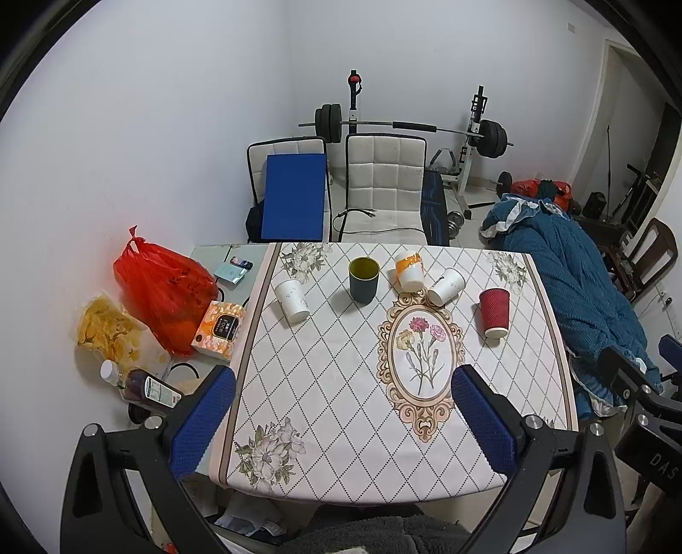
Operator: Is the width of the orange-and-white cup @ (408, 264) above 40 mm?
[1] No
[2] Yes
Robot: 2
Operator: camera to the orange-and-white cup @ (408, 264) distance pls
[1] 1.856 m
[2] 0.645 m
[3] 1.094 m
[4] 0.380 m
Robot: 2
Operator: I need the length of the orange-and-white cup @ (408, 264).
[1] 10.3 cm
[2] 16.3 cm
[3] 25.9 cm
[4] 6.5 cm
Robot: 1
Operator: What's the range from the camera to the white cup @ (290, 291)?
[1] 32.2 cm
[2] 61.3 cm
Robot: 2
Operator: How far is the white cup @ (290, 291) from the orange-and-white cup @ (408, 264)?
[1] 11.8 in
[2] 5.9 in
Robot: 1
